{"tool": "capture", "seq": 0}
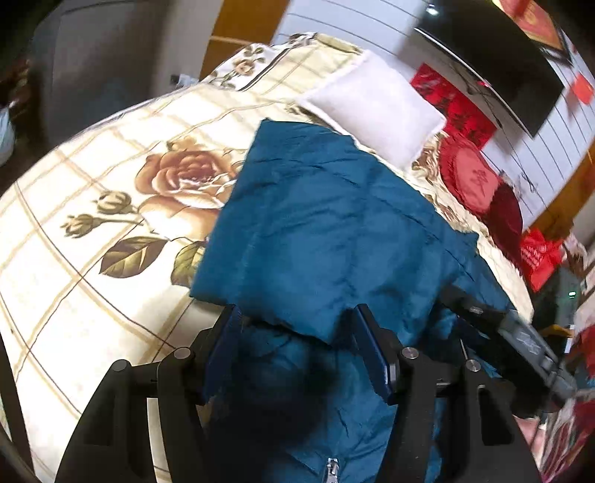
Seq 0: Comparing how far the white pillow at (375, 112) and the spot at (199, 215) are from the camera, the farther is the white pillow at (375, 112).
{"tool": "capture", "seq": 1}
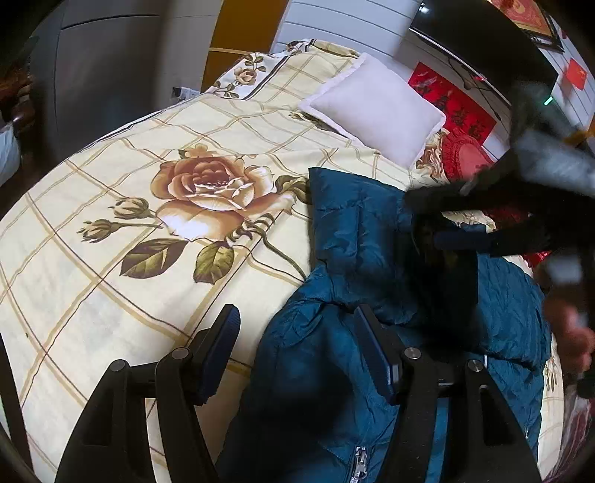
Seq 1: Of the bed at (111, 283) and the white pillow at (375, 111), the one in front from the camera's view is the bed.
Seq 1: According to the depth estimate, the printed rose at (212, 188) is 0.265 m from the camera.
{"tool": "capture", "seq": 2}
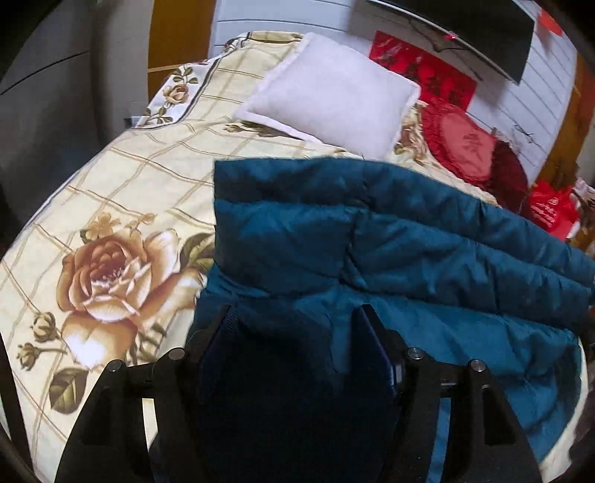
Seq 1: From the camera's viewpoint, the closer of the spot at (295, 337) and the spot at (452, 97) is the spot at (295, 337).
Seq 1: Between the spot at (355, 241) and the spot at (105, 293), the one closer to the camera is the spot at (105, 293).
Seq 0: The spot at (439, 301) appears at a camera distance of 0.153 m.
